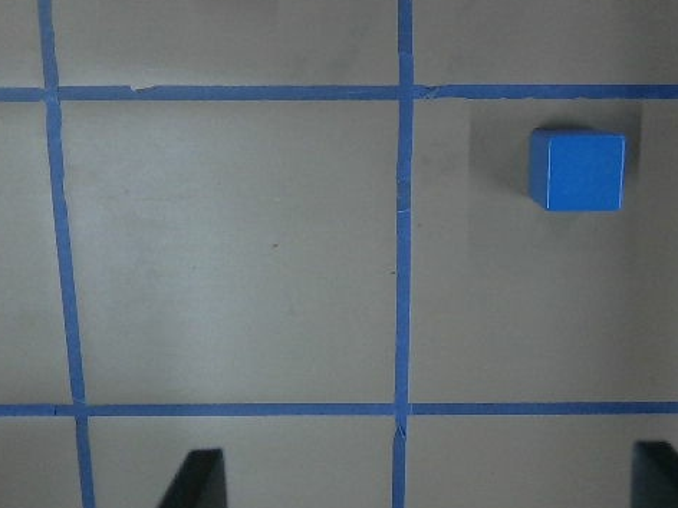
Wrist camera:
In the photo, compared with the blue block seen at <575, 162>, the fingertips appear lower.
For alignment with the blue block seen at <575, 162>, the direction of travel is right.
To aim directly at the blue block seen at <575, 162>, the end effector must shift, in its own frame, up.
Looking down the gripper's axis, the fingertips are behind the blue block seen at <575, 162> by 10.7 in.
